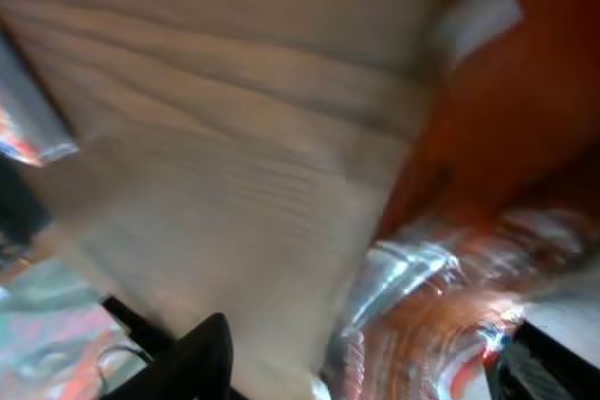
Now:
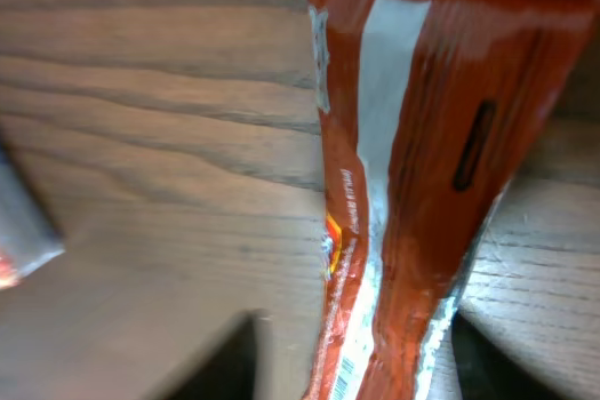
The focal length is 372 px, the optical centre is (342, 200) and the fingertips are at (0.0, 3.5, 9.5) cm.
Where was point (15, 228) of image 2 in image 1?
[34, 121]
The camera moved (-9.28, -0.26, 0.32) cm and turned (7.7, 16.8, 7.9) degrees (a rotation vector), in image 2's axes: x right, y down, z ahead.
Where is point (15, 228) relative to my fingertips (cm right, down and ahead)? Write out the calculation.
Same point in image 1: (34, 121)
Lens distortion: small
With the camera's turn undone = (34, 121) rotated by (-7.7, -16.8, -7.9) degrees = (-219, 220)
Disparity in x = -219 - 15 = -234 px
Pixels from centre = -219 - 342 = -561 px
Depth = (focal length * move right - pixels from centre * move ahead) / disparity = (372 * (-9.28) - (-561) * 0.32) / (-234) = (-3452.16 - (-179.52)) / (-234) = -3272.64 / (-234) = 14.0 cm
Right of the camera ≈ -12.5 cm
Down from the camera ≈ 1.0 cm
Offset = (right, down, depth) - fingertips = (-12.5, 1.0, 14.0) - (0.0, 3.5, 9.5) = (-12.5, -2.5, 4.5) cm
If I closed now, would that point be between the fingertips? no
